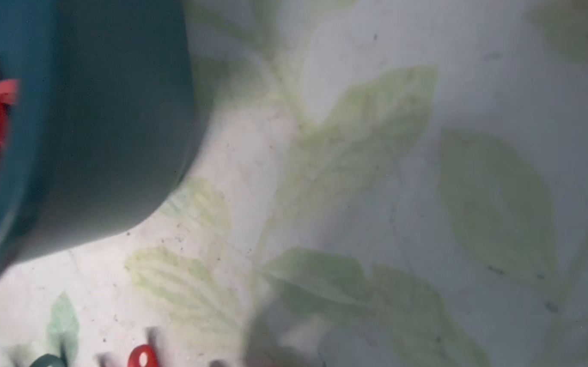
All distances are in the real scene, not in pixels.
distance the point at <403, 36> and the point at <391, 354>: ~9.2 cm
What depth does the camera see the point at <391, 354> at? ~9.3 cm
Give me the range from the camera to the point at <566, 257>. ~8.9 cm
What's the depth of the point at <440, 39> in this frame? ~9.6 cm
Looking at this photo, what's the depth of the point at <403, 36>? ~9.7 cm
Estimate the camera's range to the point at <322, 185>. ~9.8 cm
